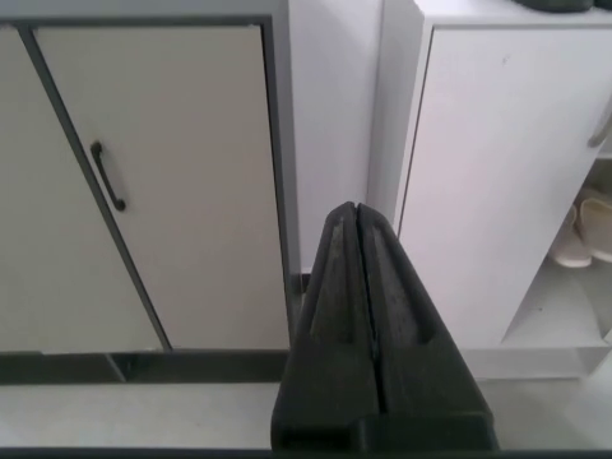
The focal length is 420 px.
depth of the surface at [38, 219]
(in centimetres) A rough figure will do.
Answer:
65 centimetres.
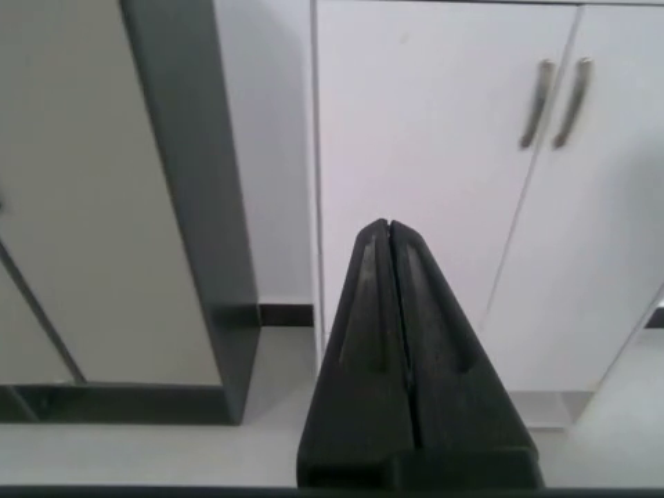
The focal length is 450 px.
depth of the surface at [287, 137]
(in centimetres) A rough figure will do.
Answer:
85 centimetres.
